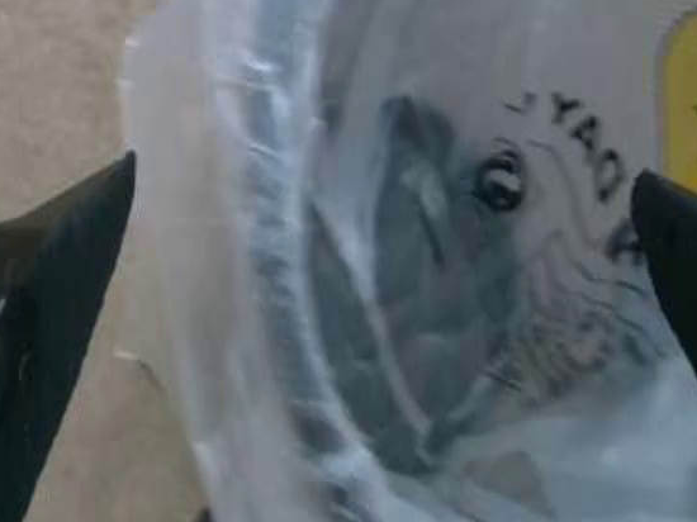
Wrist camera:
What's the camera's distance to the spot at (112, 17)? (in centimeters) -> 37.4
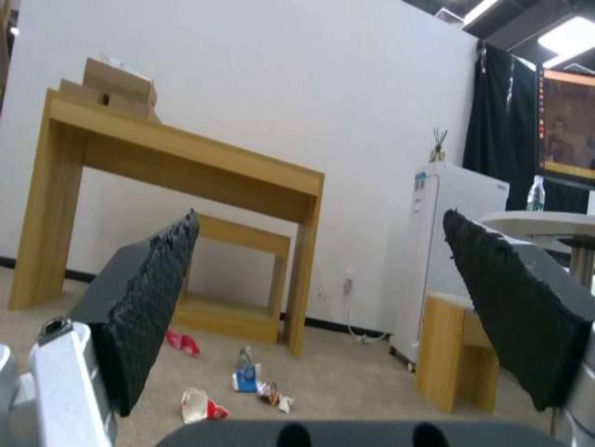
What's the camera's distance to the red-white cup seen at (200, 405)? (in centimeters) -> 92.3
